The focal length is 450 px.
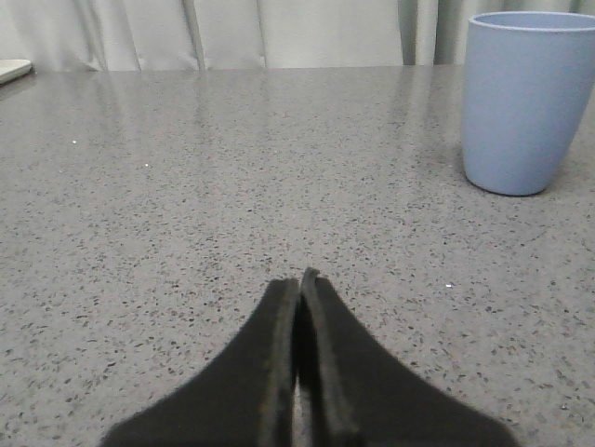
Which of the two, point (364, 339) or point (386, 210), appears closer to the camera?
point (364, 339)

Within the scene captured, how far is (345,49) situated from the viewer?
639 millimetres

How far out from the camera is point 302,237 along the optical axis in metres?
0.265

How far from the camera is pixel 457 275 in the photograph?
230 millimetres

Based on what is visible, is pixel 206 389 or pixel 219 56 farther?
pixel 219 56

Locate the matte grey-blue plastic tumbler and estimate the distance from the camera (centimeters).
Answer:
[522,98], 26.0 centimeters

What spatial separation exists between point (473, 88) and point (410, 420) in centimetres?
25.9

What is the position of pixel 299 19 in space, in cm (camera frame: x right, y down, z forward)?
(0.2, -25.2, 62.9)

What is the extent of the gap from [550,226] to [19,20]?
27.63 inches

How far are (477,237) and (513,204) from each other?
51 mm

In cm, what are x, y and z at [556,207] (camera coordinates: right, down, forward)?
(16.1, 0.3, 28.7)

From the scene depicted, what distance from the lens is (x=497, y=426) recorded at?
0.200 feet

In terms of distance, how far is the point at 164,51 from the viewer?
64.6cm

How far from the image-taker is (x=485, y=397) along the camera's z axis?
16.8 centimetres

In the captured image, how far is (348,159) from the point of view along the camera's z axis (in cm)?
36.2

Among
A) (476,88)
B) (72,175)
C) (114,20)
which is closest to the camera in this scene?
(476,88)

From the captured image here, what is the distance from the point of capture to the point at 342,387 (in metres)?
0.069
